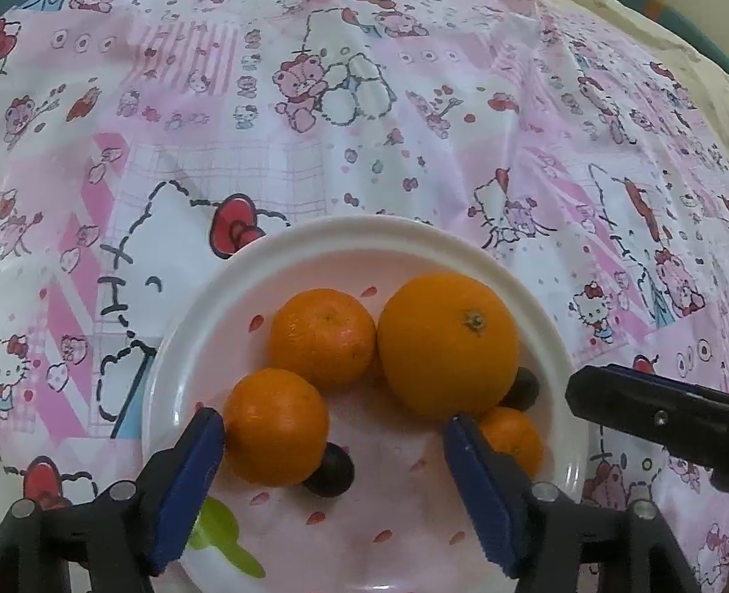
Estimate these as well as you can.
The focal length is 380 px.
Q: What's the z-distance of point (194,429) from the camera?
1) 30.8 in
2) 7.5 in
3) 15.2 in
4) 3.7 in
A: 4) 3.7 in
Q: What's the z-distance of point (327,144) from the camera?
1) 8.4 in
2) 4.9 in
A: 1) 8.4 in
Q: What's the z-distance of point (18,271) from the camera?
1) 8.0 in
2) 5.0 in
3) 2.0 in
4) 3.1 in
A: 2) 5.0 in
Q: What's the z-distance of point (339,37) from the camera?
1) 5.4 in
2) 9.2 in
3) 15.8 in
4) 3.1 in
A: 2) 9.2 in
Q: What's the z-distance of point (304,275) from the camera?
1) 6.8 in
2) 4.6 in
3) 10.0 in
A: 1) 6.8 in
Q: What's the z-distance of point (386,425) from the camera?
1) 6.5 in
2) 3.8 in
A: 1) 6.5 in
